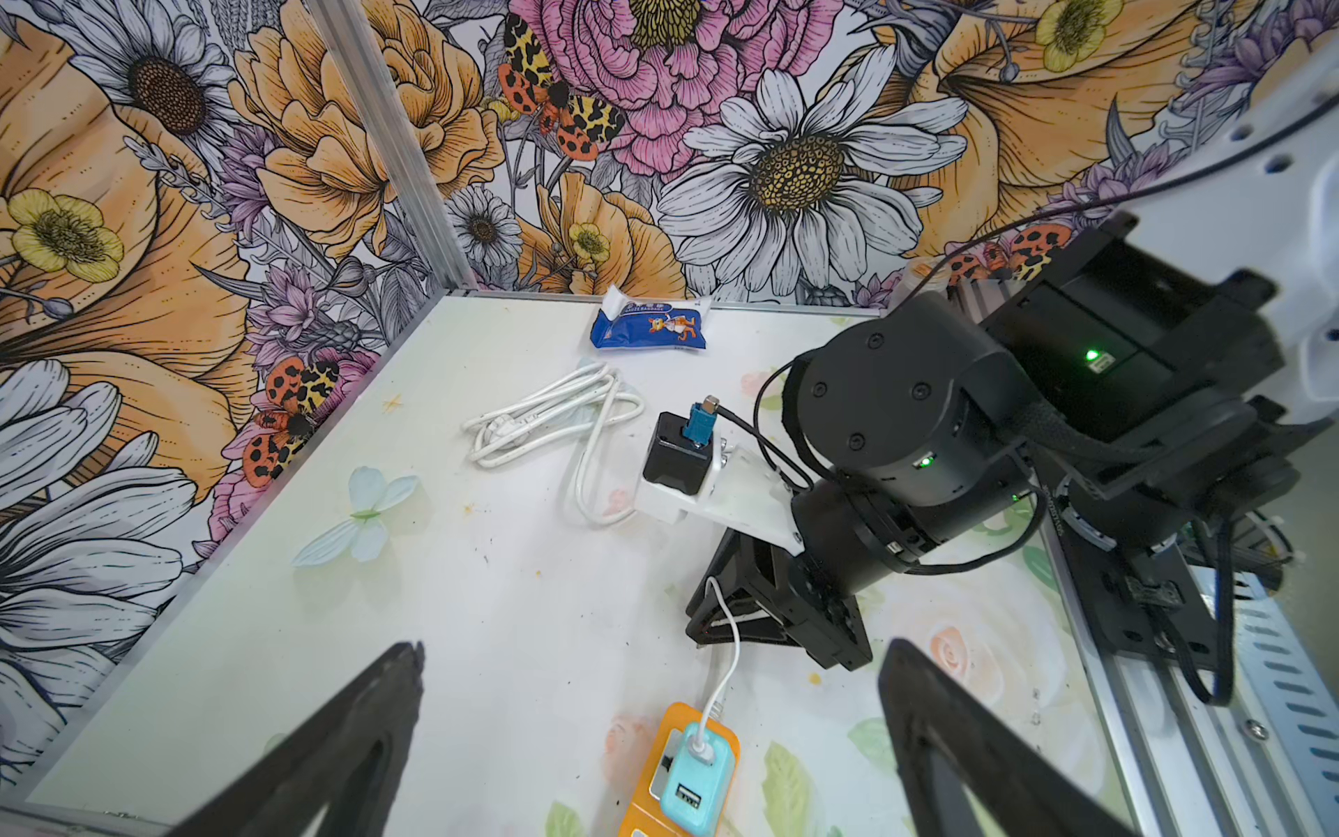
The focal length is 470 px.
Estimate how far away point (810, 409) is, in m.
0.201
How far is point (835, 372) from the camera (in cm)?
19.8
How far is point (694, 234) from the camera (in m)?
0.640
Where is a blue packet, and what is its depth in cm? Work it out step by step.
Location: (634, 323)
Opposite edges: (596, 317), (701, 327)
Span in the image = sqrt((701 - 596)^2 + (327 - 317)^2) = 105 px
True span ≈ 13.1 cm
Depth = focal length * true span / span in the image = 470 * 13.1 / 105 = 58.6 cm
